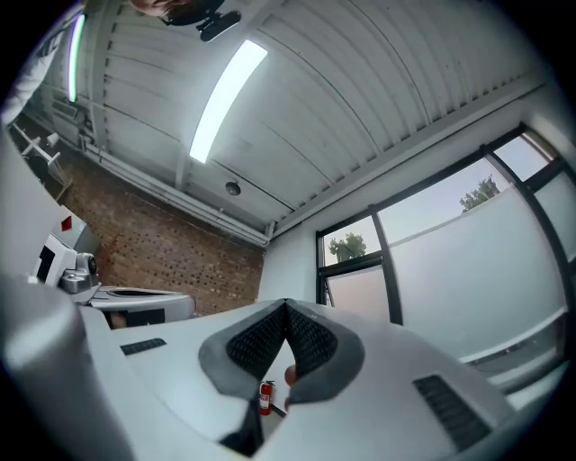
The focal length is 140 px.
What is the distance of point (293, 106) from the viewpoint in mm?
1034

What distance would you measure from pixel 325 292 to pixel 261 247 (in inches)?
61.63

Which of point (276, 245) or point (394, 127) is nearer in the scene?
point (394, 127)

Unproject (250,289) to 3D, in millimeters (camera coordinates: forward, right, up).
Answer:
(2251, -663, -1020)

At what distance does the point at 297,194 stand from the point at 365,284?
152.8 centimetres

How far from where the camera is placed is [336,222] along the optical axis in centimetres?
201.7

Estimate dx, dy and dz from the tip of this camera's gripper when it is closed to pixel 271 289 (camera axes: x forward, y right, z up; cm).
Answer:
(196.0, -26.3, -86.9)

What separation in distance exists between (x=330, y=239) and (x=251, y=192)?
1.437 m

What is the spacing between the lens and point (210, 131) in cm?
92.3

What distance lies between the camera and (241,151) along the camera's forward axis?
148.0cm

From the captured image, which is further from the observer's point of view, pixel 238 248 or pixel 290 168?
pixel 238 248

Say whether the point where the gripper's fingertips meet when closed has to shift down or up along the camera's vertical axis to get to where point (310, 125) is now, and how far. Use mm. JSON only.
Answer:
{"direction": "up", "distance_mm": 1141}

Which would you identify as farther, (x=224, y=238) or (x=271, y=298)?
(x=224, y=238)

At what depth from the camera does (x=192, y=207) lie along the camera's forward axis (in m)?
1.804

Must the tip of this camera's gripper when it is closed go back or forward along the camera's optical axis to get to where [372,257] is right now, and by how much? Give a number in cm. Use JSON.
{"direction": "forward", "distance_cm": 121.9}

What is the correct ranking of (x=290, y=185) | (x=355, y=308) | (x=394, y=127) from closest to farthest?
(x=394, y=127)
(x=355, y=308)
(x=290, y=185)

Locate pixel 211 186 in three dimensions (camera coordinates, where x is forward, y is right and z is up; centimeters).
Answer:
(197.5, -123.4, 72.8)

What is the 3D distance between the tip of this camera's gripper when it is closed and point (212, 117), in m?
1.359

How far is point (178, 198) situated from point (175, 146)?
745 millimetres

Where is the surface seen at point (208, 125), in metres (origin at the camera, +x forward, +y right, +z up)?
(0.880, -0.677, 0.901)

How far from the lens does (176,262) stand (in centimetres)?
164.1

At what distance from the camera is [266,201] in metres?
2.172

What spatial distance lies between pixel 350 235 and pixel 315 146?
4.066 ft

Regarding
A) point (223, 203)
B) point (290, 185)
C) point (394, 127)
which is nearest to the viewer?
point (394, 127)

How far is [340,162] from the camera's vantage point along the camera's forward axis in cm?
148.6

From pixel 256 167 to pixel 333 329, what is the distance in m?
1.881

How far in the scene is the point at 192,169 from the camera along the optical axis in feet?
5.564
